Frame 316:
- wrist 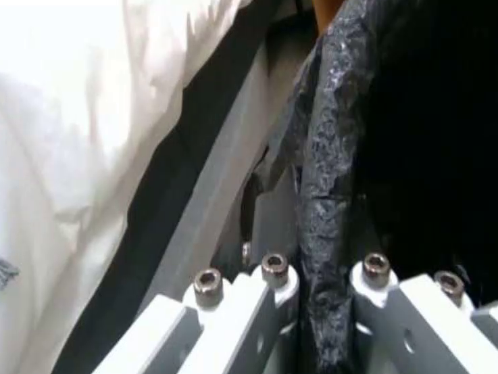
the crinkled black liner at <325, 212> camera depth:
3.9 inches
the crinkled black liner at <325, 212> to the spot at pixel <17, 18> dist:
11.7 inches
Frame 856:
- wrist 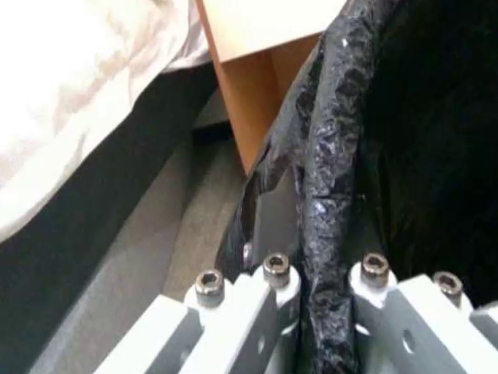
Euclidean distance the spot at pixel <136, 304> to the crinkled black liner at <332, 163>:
21.1 inches
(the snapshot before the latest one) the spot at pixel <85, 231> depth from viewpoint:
13.1 inches
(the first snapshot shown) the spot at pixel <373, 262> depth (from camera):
3.6 inches
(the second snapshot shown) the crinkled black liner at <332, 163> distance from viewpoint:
4.0 inches
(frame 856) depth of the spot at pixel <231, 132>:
41.9 inches
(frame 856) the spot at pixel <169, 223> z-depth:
30.0 inches
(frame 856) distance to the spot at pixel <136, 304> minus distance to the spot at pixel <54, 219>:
6.6 inches
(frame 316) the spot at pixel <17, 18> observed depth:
11.1 inches
